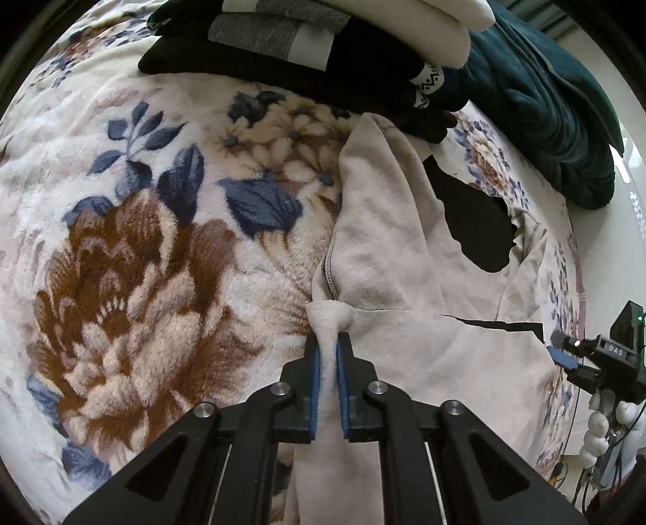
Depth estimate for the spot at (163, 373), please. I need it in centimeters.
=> 9.0 centimeters.
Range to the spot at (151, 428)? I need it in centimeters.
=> 7.9 centimeters.
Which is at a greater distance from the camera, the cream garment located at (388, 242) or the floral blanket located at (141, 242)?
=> The cream garment.
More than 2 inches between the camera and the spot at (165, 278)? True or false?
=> True.
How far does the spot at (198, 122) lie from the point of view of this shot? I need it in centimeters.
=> 12.3 centimeters.
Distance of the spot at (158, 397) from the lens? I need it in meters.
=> 0.086 meters.
